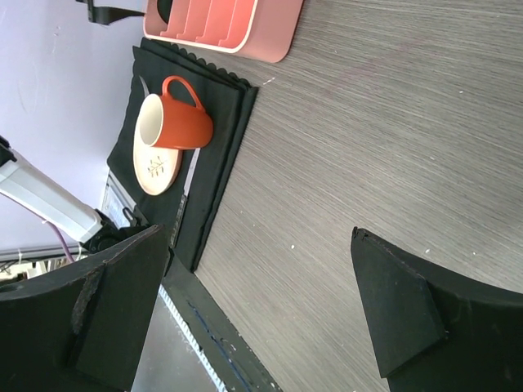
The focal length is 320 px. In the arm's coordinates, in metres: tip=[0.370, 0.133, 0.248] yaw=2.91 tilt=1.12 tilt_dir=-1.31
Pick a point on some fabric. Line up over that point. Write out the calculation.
Fabric: at (227, 97)
Going straight down, the gripper lands at: (423, 221)
Gap right in the image ≈ -0.281 m
Gap up in the image ≈ 0.186 m
Image right, in the arm's axes = (cos(yaw), sin(yaw)) = (cos(2.91), sin(2.91)) = (-0.973, 0.230)
Image up, in the arm's axes = (-sin(yaw), cos(yaw)) = (-0.230, -0.973)
Move = gap right × image right + gap up × image up = -0.281 × (-0.973, 0.230) + 0.186 × (-0.230, -0.973) = (0.231, -0.246) m
New position = tip + move = (0.370, 0.133) + (0.231, -0.246) = (0.601, -0.113) m
Length of the move = √(0.231² + (-0.246)²) = 0.337 m
Lined up before moving (within 0.02 m)? 0.337 ≥ 0.02, so no
